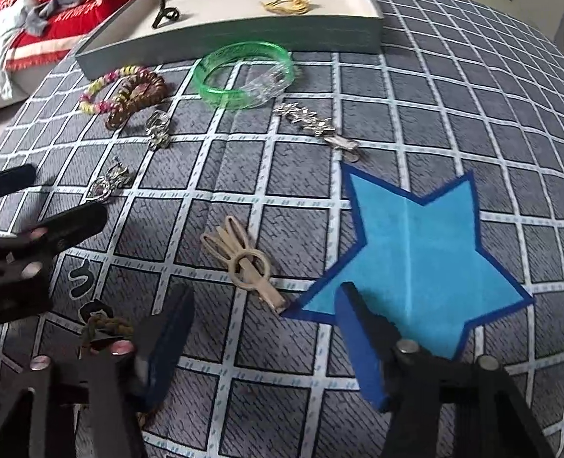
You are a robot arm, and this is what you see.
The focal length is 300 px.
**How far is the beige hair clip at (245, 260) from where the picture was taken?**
14 cm.

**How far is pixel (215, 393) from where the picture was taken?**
11 cm.

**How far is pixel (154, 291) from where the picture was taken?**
13 cm.

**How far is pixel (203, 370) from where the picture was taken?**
12 cm.

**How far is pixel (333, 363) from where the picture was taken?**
12 cm.

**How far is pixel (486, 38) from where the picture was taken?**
24 cm.

